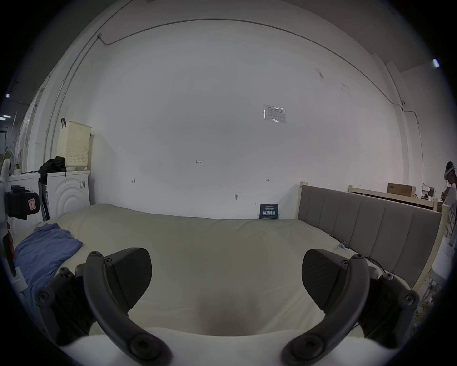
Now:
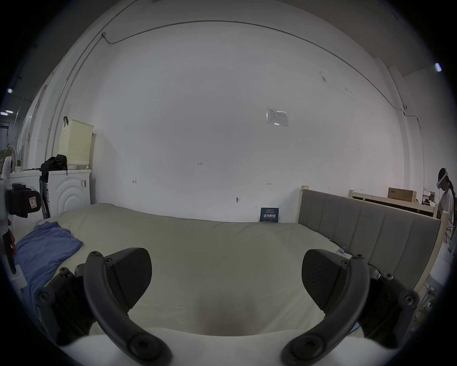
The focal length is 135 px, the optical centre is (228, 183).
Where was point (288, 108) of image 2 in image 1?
[286, 104]
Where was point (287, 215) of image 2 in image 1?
[287, 211]
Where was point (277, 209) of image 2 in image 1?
[276, 206]
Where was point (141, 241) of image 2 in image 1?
[140, 241]
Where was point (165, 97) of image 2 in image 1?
[162, 96]
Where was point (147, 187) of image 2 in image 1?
[145, 186]
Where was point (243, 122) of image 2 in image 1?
[240, 119]
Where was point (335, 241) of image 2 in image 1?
[335, 236]
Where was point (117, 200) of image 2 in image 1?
[116, 200]
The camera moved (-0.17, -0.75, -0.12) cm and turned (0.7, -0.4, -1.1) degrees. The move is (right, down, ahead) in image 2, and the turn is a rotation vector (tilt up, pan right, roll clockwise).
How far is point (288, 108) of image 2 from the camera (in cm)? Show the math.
Same point in image 1: (286, 104)
Lens distortion: too large to triangulate
Depth ≈ 112.9 cm
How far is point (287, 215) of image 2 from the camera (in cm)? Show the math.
Same point in image 1: (287, 211)
Lens distortion: too large to triangulate
Depth ≈ 118.5 cm
